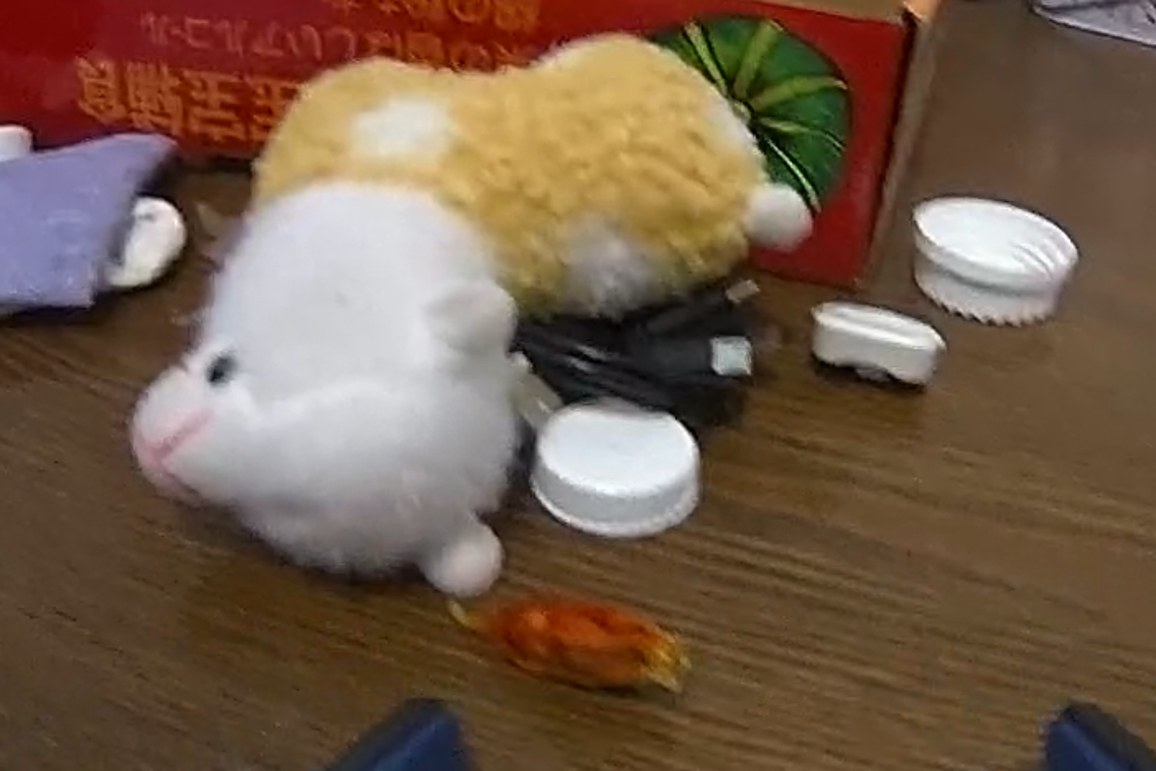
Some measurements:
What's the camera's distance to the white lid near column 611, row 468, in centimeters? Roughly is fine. 21 cm
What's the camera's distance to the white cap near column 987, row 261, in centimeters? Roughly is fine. 29 cm
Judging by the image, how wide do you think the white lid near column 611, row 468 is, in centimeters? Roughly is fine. 3 cm
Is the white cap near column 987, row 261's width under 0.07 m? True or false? true
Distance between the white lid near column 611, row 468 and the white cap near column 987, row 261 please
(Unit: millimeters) 122 mm
